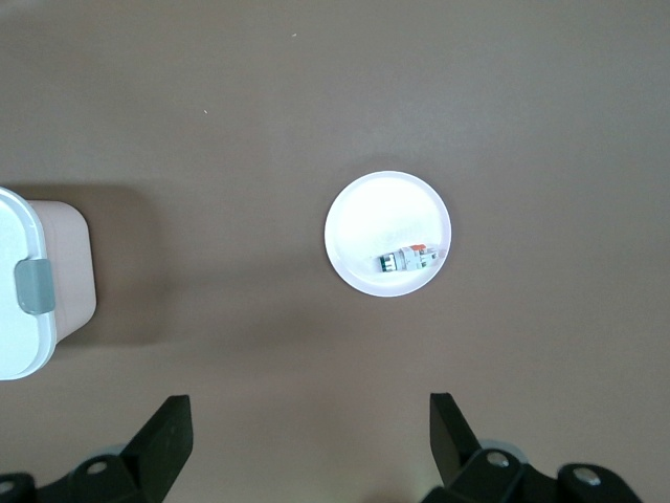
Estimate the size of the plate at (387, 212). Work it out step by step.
Real size: about 18.4 cm
Edge pixels: (387, 171), (387, 296)
Size in the image = 296 - 171 = 125 px
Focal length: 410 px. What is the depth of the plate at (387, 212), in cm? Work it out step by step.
Distance = focal length * real size / size in the image = 410 * 18.4 / 125 = 60.4 cm
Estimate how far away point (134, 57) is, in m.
0.580
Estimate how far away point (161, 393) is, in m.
0.657
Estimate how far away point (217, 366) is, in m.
0.648
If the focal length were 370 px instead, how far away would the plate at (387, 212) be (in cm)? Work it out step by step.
Distance = focal length * real size / size in the image = 370 * 18.4 / 125 = 54.5 cm
